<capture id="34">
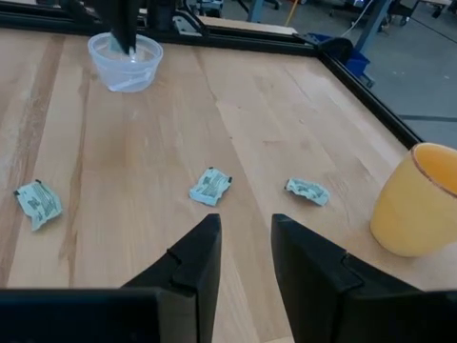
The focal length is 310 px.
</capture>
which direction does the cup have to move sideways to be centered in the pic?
left
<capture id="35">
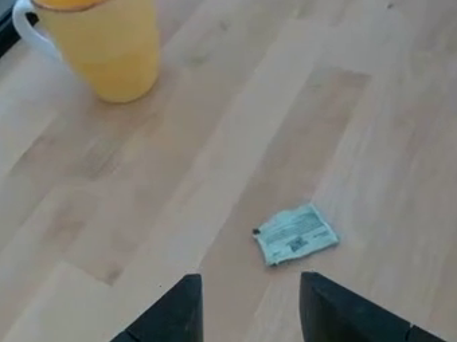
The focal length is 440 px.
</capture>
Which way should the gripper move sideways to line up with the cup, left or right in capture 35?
left
